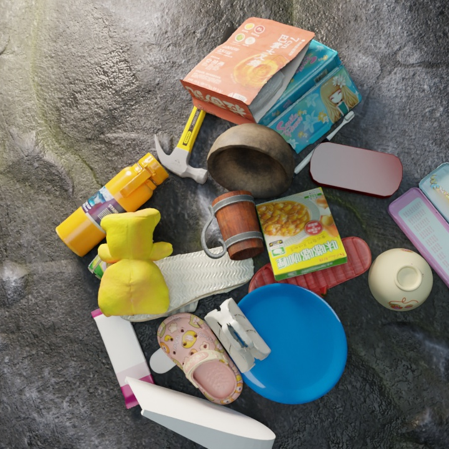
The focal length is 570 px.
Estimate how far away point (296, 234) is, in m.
1.04
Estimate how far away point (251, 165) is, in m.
1.02
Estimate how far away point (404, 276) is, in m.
1.00
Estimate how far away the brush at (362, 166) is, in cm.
109.1
